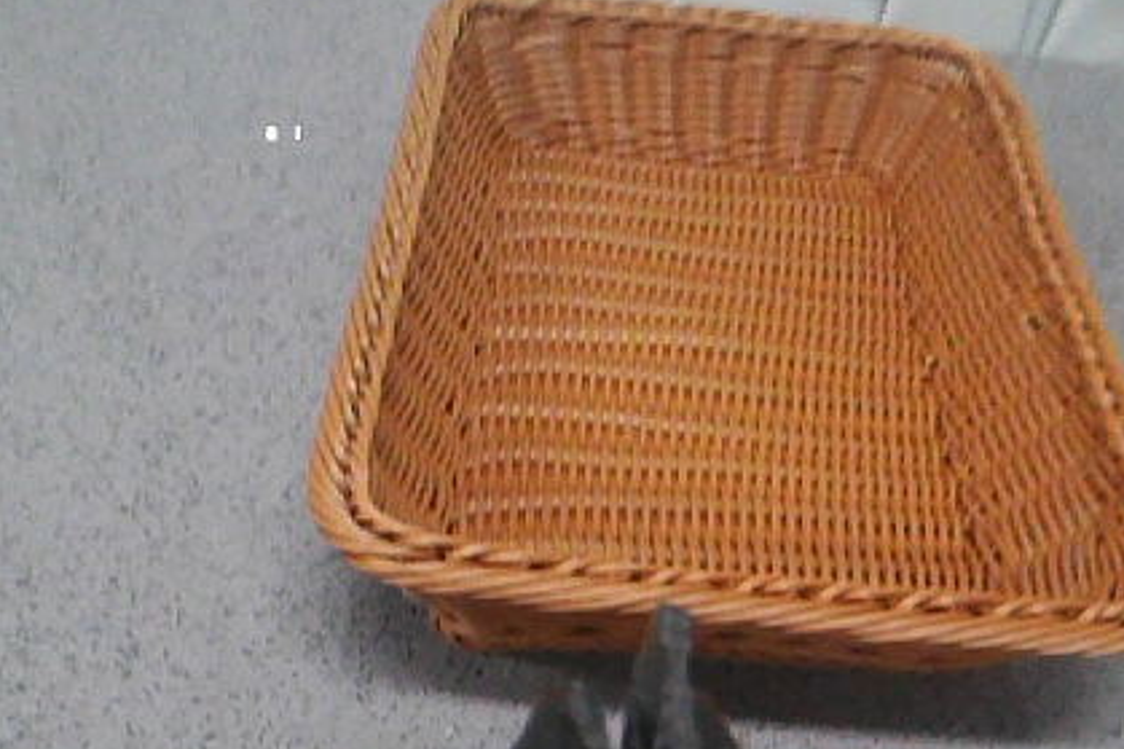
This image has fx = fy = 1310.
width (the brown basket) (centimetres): 24.1
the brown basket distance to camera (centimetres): 49.2
